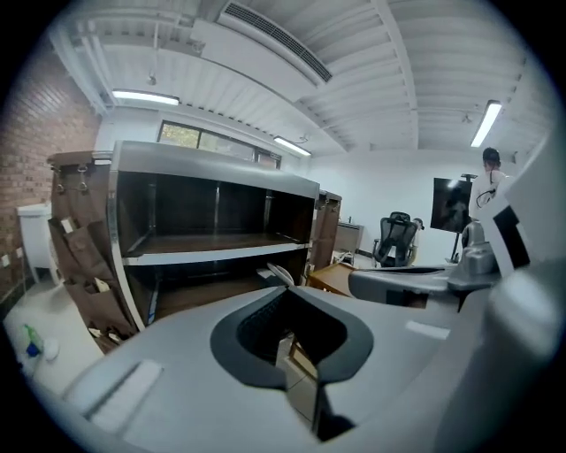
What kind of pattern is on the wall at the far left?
A brick pattern
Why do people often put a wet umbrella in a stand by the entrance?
It keeps the water from dripping all over the floor while the umbrella dries.
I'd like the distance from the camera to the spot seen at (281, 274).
2.5 ft
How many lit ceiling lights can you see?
I can see three lit ceiling lights.
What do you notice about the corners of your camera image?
The corners are dark, as the wide-angle view is surrounded by a rounded black border.
